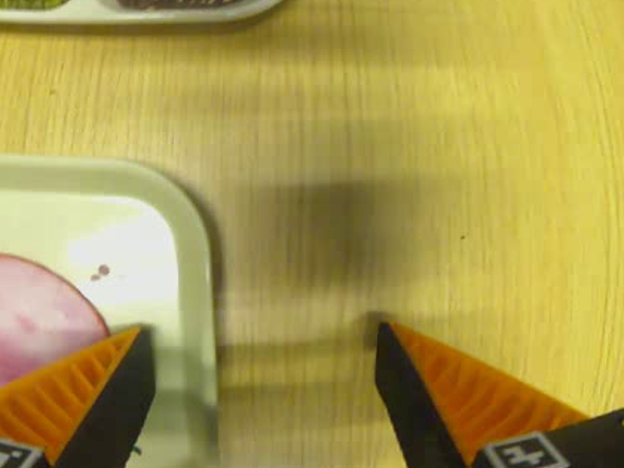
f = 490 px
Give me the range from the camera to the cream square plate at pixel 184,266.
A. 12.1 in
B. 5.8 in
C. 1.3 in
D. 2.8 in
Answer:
B.
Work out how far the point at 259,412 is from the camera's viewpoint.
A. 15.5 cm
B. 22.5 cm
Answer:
A.
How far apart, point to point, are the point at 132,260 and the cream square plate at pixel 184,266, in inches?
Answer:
0.7 in
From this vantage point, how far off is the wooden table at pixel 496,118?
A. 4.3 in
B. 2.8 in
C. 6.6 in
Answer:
C.
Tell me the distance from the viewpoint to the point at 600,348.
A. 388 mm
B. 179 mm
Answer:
B.
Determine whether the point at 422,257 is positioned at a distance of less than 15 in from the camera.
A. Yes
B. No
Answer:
A.
